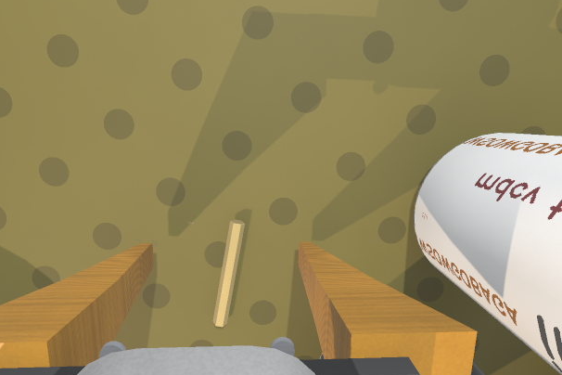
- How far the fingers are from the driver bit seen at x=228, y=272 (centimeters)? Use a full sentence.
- Measured from the fingertips, the driver bit seen at x=228, y=272 is 1.1 centimeters away.
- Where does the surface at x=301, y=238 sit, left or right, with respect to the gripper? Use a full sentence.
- Aligning the TCP with the surface at x=301, y=238 requires a shift to the right.
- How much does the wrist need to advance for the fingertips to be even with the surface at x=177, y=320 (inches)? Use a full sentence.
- In the gripper's forward direction, the gap from the tips to the surface at x=177, y=320 measures 0.4 inches.
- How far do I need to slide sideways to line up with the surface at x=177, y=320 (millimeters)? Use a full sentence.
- The lateral move that lines the hand up with the surface at x=177, y=320 is 26 millimeters to the left.
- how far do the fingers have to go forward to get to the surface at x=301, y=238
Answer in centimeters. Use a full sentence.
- The gripper's remaining advance to be level with the surface at x=301, y=238 is 0.8 centimeters.
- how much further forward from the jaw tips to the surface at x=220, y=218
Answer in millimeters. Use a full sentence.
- The fingertips would come level with the surface at x=220, y=218 after a forward move of 10 millimeters.
